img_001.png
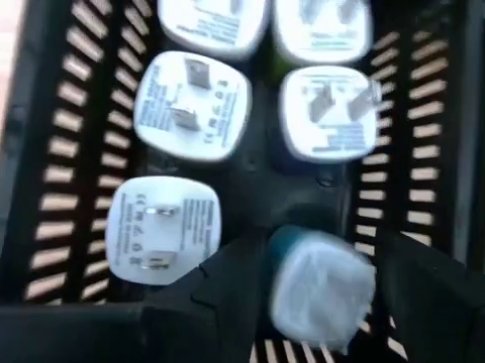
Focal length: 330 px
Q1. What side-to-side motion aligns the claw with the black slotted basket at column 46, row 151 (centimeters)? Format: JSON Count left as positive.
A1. {"left_cm": 6.8}

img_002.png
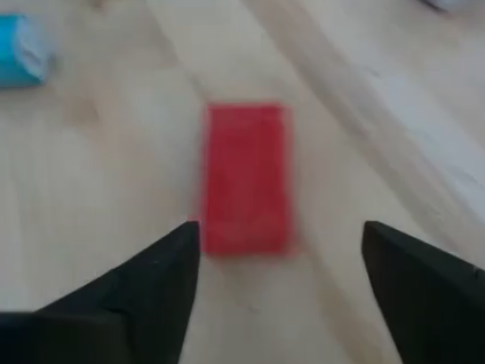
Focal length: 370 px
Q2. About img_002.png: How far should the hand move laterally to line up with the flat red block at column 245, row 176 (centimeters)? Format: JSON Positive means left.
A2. {"left_cm": 1.0}

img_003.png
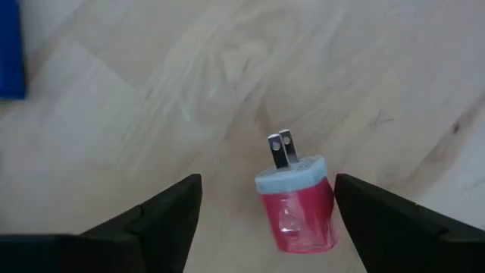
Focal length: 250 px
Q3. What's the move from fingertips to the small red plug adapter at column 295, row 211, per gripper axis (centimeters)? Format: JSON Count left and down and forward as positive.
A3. {"left_cm": -1.1, "down_cm": 0.7, "forward_cm": -1.2}

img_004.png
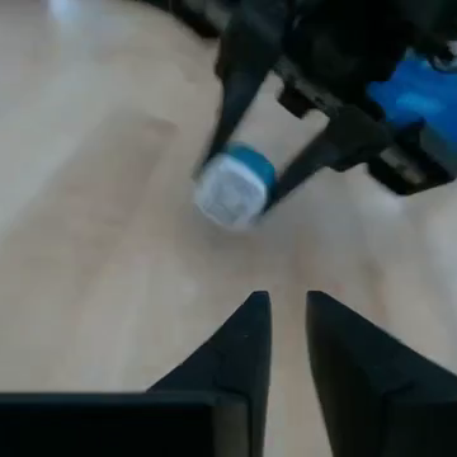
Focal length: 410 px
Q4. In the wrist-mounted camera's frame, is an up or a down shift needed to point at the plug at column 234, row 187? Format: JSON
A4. {"estimate": "up"}

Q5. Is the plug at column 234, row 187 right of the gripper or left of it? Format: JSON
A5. {"estimate": "left"}

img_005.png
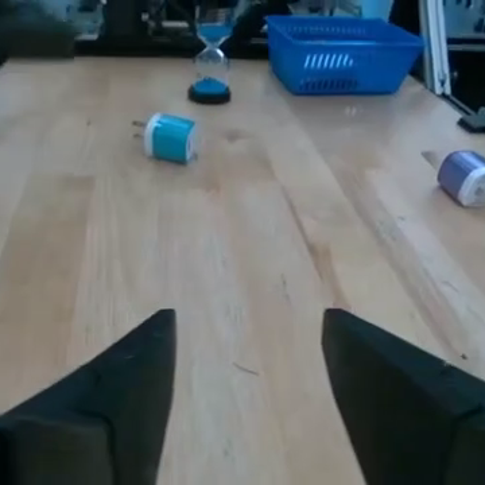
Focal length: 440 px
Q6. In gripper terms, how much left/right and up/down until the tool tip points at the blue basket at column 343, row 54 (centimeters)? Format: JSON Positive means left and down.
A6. {"left_cm": -12.9, "down_cm": -9.0}

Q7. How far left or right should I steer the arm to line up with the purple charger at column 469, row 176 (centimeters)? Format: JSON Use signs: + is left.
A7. {"left_cm": -17.8}

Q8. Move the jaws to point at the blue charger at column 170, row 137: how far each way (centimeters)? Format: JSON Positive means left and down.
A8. {"left_cm": 3.9, "down_cm": -2.0}

